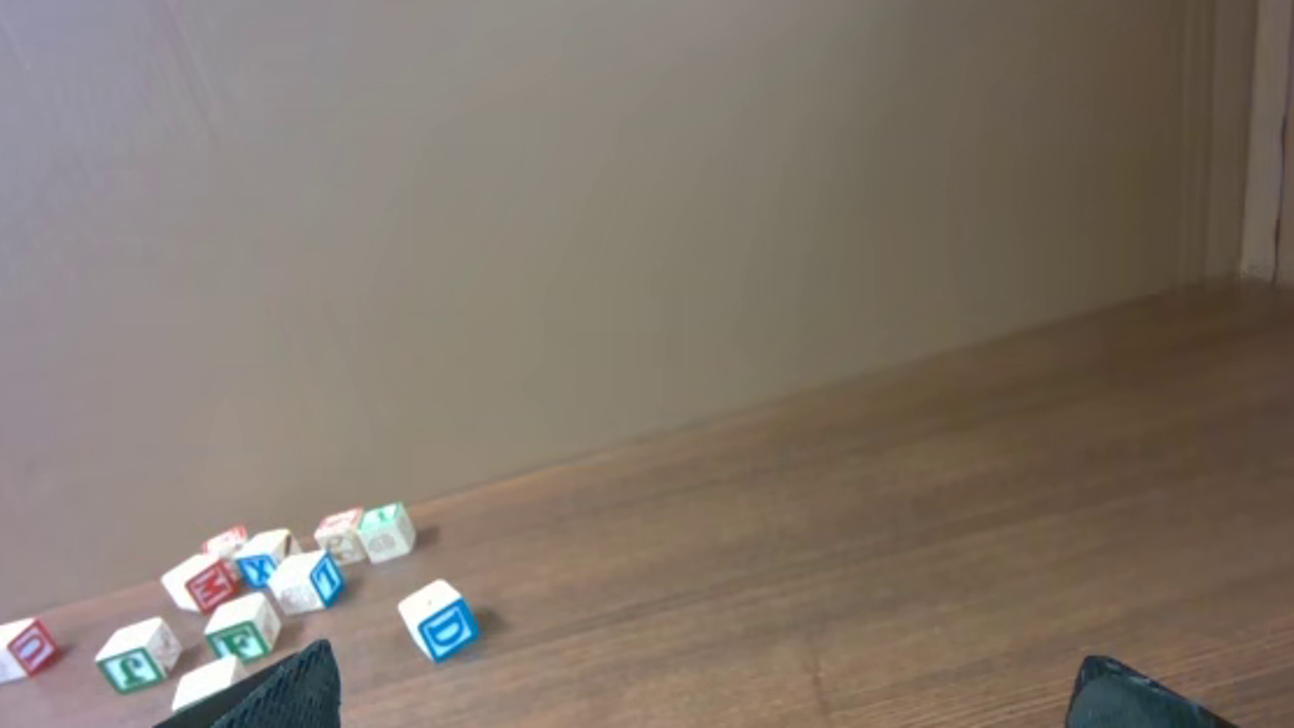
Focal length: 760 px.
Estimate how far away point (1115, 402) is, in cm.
52.3
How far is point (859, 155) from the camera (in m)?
0.60
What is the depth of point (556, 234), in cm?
58.4
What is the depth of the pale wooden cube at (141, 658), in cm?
51.4
